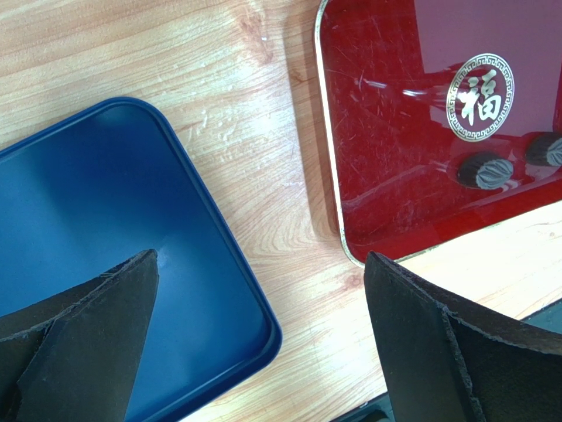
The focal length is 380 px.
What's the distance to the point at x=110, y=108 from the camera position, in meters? 0.182
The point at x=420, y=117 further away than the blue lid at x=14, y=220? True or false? true
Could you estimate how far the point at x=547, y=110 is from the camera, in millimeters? 278
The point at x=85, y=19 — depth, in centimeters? 16.8
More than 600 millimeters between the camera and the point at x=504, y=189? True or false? false
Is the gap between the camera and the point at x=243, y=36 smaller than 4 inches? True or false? false
